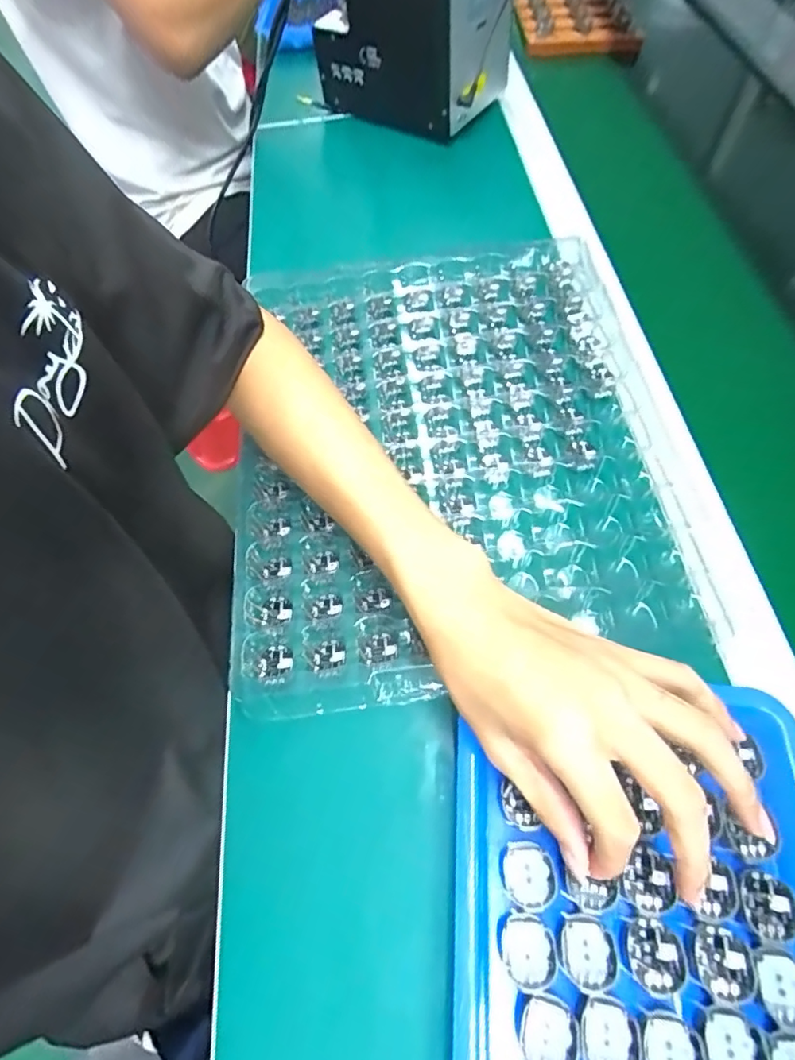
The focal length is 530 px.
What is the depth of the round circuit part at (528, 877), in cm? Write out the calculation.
Endpoints: (528, 841), (528, 911)
Real size: about 3.5 cm
Apparent size = 911 - 841 = 70 px
Depth = focal length * real size / apparent size = 530 * 3.5 / 70 = 26.5 cm
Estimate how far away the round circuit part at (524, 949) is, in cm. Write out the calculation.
Endpoints: (529, 916), (529, 992)
Real size: about 3.6 cm
Apparent size = 992 - 916 = 76 px
Depth = focal length * real size / apparent size = 530 * 3.6 / 76 = 25.1 cm
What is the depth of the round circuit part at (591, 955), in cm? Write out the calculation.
Endpoints: (588, 917), (588, 994)
Real size: about 3.6 cm
Apparent size = 994 - 917 = 77 px
Depth = focal length * real size / apparent size = 530 * 3.6 / 77 = 24.8 cm
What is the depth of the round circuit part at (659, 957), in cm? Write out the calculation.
Endpoints: (655, 919), (655, 995)
Real size: about 3.5 cm
Apparent size = 995 - 919 = 76 px
Depth = focal length * real size / apparent size = 530 * 3.5 / 76 = 24.4 cm
